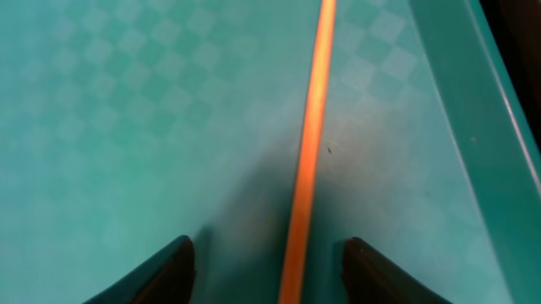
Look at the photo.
the spot at pixel (386, 44) range from camera (millimetres) = 116
front-most of the spot at pixel (366, 257), the spot at pixel (251, 57) = spot at pixel (366, 257)
distance from camera to the spot at pixel (155, 290) (millimetres) = 66
distance from camera to the spot at pixel (195, 138) (millimetres) = 120
distance from camera to the spot at pixel (143, 90) (millimetres) = 128
3D dist the spot at pixel (366, 257) to the spot at pixel (195, 138) (millimetres) = 81
depth of the spot at pixel (520, 282) (millimetres) = 94
